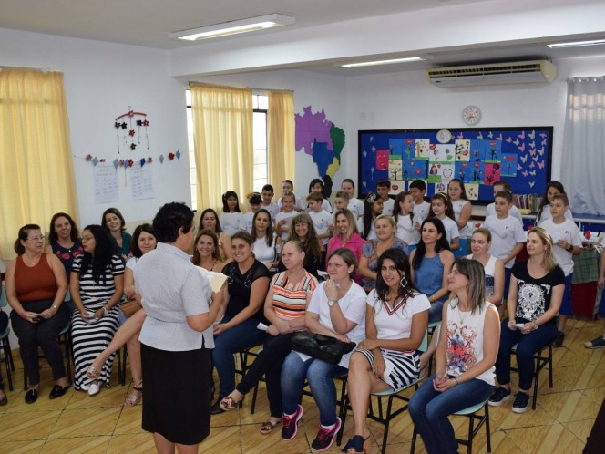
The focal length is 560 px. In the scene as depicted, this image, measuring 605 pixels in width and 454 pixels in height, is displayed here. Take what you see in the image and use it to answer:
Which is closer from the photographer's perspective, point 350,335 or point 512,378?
point 350,335

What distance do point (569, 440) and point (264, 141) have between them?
5.74 meters

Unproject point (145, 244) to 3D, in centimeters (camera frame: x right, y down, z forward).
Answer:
(-122, 14, 441)

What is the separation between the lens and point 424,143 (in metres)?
8.67

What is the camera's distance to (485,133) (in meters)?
8.11

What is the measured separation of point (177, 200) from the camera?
22.1 ft

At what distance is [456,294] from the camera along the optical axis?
3187 millimetres

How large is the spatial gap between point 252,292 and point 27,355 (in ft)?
6.14

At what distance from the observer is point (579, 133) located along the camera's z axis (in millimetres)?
7357

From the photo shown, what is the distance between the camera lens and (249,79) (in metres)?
7.50

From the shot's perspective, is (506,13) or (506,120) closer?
(506,13)

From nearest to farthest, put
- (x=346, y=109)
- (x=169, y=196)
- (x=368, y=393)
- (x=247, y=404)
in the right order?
(x=368, y=393) < (x=247, y=404) < (x=169, y=196) < (x=346, y=109)

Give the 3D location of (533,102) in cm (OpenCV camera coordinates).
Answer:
(319, -172, 774)

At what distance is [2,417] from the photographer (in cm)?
402

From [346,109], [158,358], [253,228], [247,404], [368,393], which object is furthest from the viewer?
[346,109]

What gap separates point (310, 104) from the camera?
28.5ft

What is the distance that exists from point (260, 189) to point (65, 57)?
3.22 meters

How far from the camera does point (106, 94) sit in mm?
5913

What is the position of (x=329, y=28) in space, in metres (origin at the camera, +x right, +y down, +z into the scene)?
(0.24, -1.80, 5.11)

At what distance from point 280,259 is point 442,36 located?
2377mm

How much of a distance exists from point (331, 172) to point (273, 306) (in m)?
5.53

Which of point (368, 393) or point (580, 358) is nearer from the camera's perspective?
point (368, 393)

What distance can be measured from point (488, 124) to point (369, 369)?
580cm
